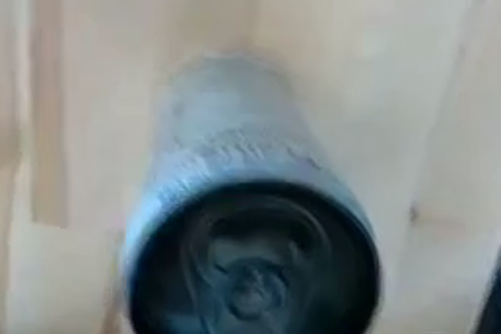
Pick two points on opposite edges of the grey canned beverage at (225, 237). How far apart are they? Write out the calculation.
Actual span ~ 4.9 cm
Edges: (126, 296), (332, 175)
Span in the image = sqrt((332 - 126)**2 + (296 - 175)**2) = 239 px
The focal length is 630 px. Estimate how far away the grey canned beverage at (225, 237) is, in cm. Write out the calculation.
Distance = focal length * actual span / span in the image = 630 * 4.9 / 239 = 12.9 cm
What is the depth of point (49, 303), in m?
0.310
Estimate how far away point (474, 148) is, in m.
0.286
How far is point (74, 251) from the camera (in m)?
0.297
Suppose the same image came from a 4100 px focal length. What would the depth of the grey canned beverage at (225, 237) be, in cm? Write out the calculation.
Distance = focal length * actual span / span in the image = 4100 * 4.9 / 239 = 84.1 cm
